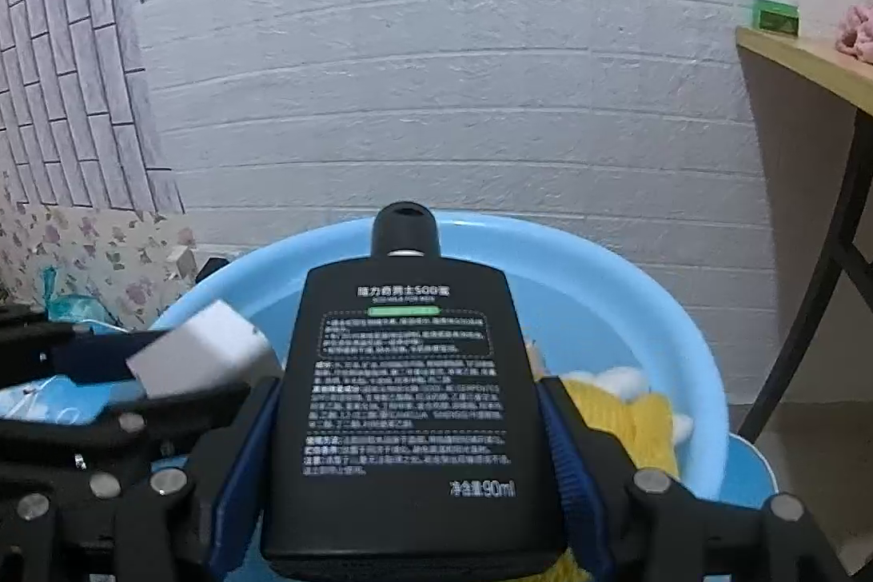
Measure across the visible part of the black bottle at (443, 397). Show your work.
Physical size ≈ 5.8 cm
Endpoints: (280, 393), (539, 400)
Apparent size = sqrt((539 - 280)^2 + (400 - 393)^2) = 259 px
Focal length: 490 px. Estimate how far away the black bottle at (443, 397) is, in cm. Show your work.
Depth = focal length * physical size / apparent size = 490 * 5.8 / 259 = 11.0 cm
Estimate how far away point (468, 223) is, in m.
0.289
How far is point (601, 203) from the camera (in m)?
0.646
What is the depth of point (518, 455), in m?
0.094
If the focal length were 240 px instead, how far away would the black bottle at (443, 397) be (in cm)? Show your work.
Depth = focal length * physical size / apparent size = 240 * 5.8 / 259 = 5.4 cm
